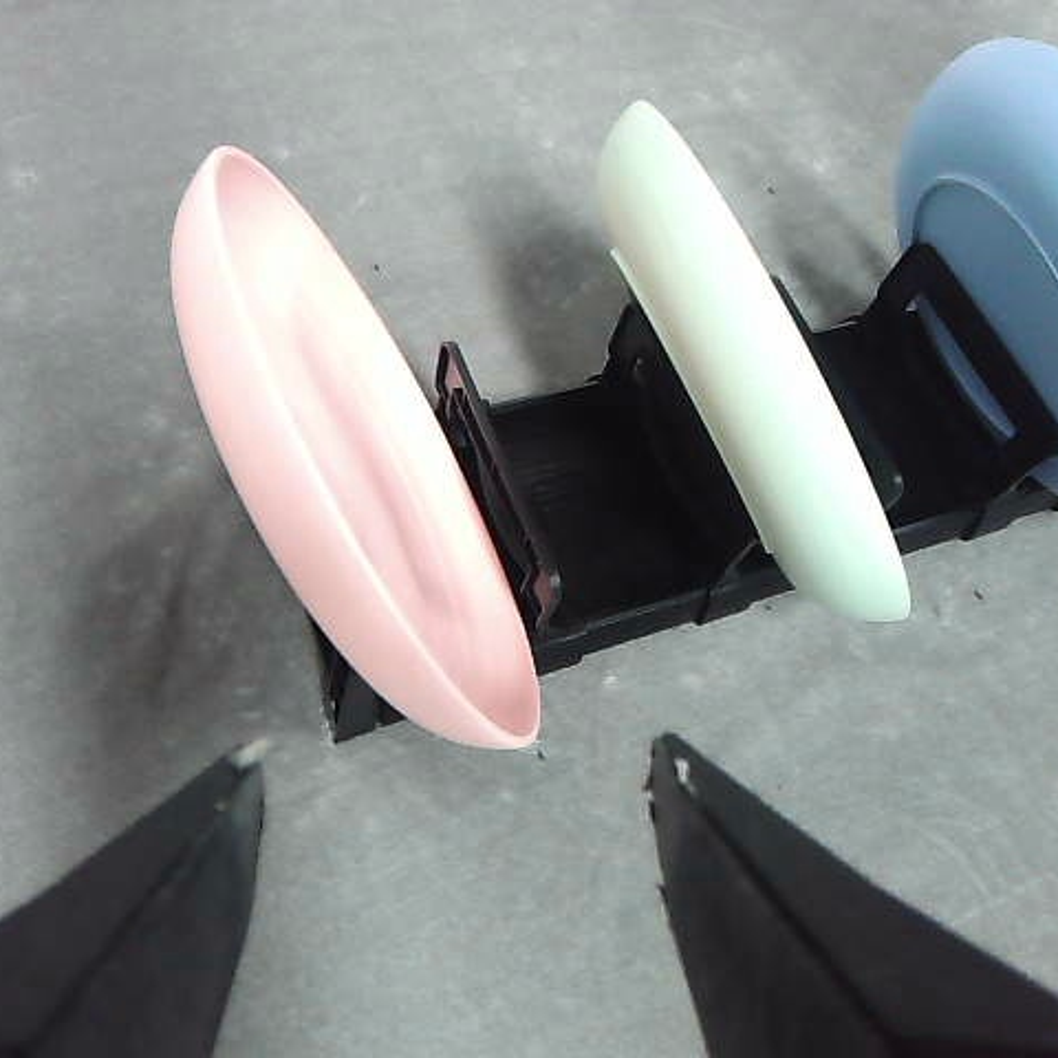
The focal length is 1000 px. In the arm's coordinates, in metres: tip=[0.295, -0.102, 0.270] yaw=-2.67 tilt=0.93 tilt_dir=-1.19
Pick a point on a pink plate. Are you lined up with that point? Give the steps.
Pink plate: at (371, 574)
Going straight down, the gripper lands at: (372, 1019)
Gap right in the image: about -0.012 m
Gap up in the image: about 0.069 m
Image right, in the arm's axes = (cos(yaw), sin(yaw)) = (cos(-2.67), sin(-2.67)) = (-0.891, -0.454)
Image up, in the arm's axes = (-sin(yaw), cos(yaw)) = (0.454, -0.891)
Move = gap right * image right + gap up * image up = -0.012 * (-0.891, -0.454) + 0.069 * (0.454, -0.891) = (0.042, -0.056) m
Goal = tip + move = (0.295, -0.102) + (0.042, -0.056) = (0.337, -0.158) m
Distance to move = sqrt(0.042^2 + (-0.056)^2) = 0.070 m
Lined up (within 0.02 m)? 0.070 >= 0.02, so no
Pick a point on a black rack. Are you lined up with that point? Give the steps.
Black rack: at (622, 530)
Going straight down, the gripper lands at: (372, 1019)
Gap right in the image: about 0.095 m
Gap up in the image: about 0.185 m
Image right, in the arm's axes = (cos(yaw), sin(yaw)) = (cos(-2.67), sin(-2.67)) = (-0.891, -0.454)
Image up, in the arm's axes = (-sin(yaw), cos(yaw)) = (0.454, -0.891)
Move = gap right * image right + gap up * image up = 0.095 * (-0.891, -0.454) + 0.185 * (0.454, -0.891) = (-0.001, -0.208) m
Goal = tip + move = (0.295, -0.102) + (-0.001, -0.208) = (0.294, -0.310) m
Distance to move = sqrt((-0.001)^2 + (-0.208)^2) = 0.208 m
Lined up (within 0.02 m)? 0.208 >= 0.02, so no
